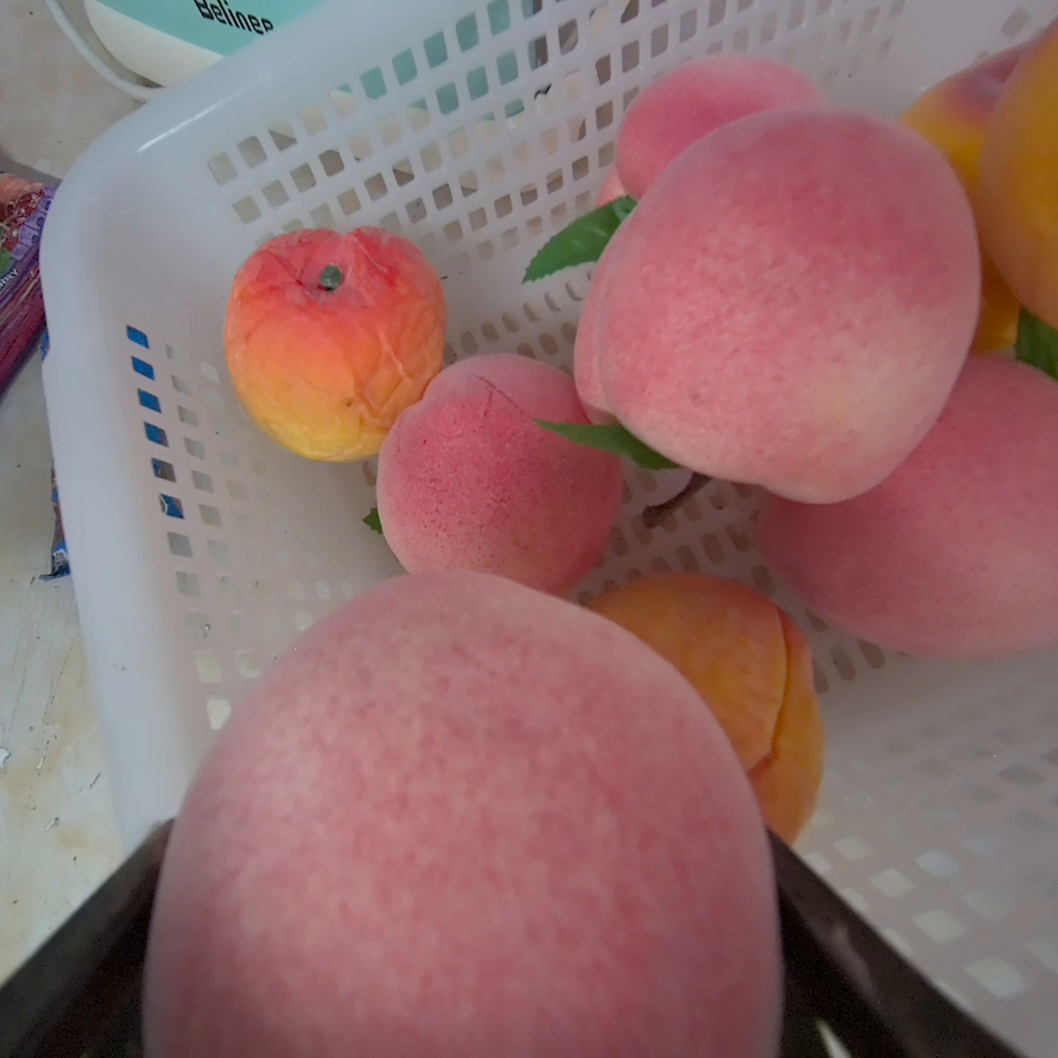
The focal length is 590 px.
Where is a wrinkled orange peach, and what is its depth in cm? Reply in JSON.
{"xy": [339, 302], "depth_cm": 17.3}
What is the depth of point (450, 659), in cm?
6.9
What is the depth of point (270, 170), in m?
0.186
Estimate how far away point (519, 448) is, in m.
0.154
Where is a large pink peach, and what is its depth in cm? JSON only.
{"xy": [339, 912], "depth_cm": 5.6}
